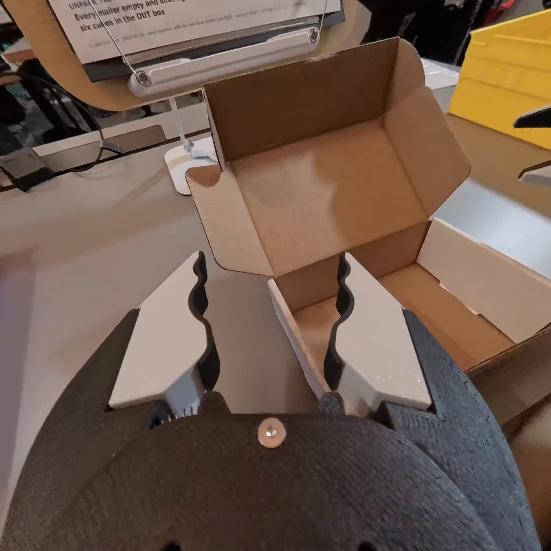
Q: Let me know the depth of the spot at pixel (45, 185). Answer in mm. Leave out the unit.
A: 405
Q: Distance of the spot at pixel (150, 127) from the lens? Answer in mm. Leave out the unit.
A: 513
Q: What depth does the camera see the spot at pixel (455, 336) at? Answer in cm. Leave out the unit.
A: 19.0
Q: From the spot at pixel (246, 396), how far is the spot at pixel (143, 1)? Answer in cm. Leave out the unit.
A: 35.3
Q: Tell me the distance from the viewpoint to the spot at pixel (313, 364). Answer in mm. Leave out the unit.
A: 134
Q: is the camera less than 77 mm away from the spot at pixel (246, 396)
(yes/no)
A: no
